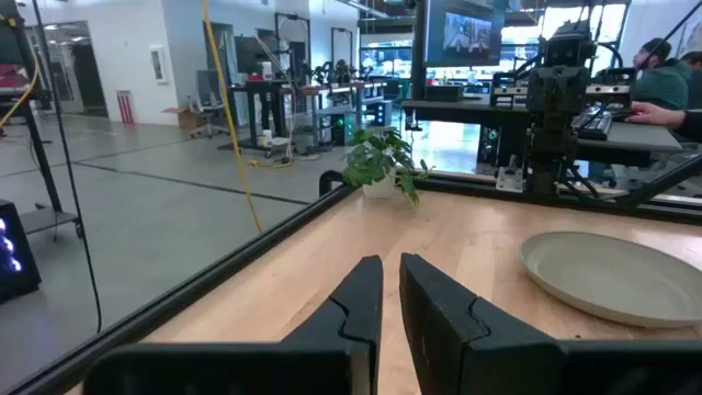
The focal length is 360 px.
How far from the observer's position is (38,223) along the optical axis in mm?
2003

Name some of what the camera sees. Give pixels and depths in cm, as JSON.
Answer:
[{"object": "person", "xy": [659, 76], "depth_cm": 247.6}]

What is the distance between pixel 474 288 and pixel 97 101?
6108 mm

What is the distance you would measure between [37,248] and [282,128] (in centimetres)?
237.1

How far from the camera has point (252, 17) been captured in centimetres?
429.9

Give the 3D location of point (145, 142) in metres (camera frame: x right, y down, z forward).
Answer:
(-2.681, -0.750, 4.530)

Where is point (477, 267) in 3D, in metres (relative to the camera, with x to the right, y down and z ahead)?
(0.157, 0.085, 0.451)

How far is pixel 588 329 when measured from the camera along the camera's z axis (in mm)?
343

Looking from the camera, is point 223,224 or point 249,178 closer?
point 223,224

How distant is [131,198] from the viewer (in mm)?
2721

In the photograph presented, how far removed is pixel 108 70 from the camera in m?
4.886

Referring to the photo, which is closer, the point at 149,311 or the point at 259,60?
the point at 149,311

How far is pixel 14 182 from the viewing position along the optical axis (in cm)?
301.2

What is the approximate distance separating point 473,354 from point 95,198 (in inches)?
131.46

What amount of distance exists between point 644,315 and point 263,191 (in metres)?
2.707

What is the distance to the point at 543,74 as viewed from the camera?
19.33 inches

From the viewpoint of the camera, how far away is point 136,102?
495.3 centimetres
